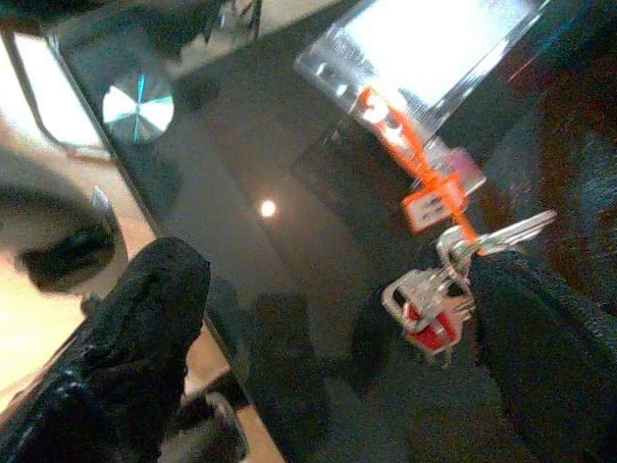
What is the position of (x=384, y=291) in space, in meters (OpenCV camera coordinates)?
(0.029, 0.023, 0.154)

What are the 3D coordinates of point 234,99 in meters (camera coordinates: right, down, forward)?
(-0.032, -0.057, 0.172)

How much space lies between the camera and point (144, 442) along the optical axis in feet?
0.220

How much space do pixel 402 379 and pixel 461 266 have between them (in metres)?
0.047

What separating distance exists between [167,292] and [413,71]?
135 millimetres

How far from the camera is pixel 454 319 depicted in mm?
145

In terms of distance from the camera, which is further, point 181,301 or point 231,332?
point 231,332

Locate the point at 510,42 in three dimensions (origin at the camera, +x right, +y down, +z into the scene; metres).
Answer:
(0.089, -0.084, 0.174)

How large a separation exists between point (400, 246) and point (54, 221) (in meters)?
0.289

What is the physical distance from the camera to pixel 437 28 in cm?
16.8

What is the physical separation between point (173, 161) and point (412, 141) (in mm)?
98

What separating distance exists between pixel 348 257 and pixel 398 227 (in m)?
0.024

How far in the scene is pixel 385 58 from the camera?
16.2cm

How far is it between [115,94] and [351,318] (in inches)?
5.46

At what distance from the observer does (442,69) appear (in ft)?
0.539

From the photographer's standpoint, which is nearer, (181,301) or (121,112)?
(181,301)

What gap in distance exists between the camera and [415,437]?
0.143m

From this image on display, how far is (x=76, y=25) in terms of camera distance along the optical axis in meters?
0.176

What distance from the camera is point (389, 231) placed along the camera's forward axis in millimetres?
159

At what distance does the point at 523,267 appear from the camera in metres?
0.084

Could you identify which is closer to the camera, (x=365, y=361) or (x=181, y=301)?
(x=181, y=301)
